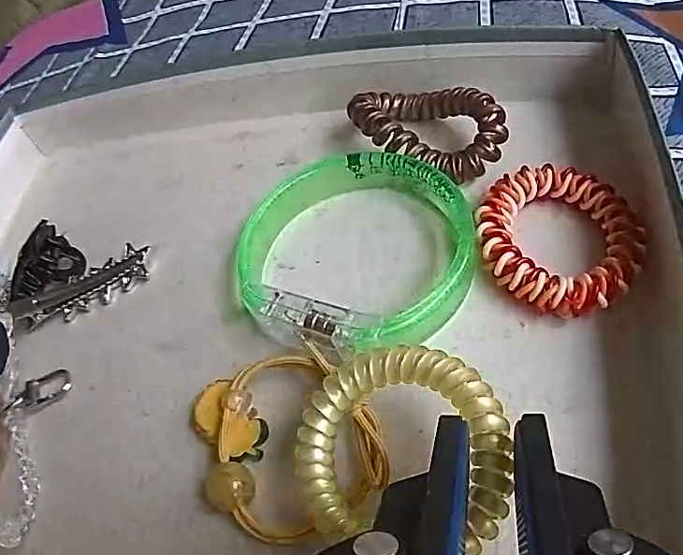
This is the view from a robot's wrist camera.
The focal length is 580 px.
camera to the spot at pixel (315, 343) distance pls
Give it in inches. 6.5
Of the spot at pixel (404, 393) and the spot at pixel (651, 494), which has the smaller depth? spot at pixel (651, 494)
From the viewpoint of this shot, is the spot at pixel (624, 271) under 2 inches away? True or false? false
